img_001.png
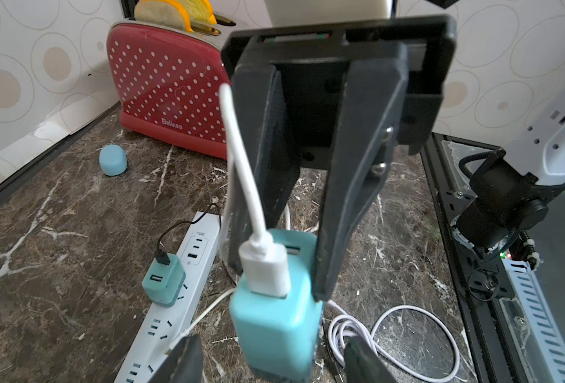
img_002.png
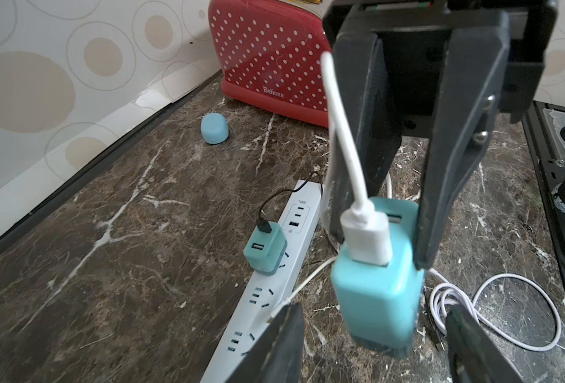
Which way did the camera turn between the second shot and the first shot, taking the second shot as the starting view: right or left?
right
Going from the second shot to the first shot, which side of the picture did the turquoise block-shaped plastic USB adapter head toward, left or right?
left
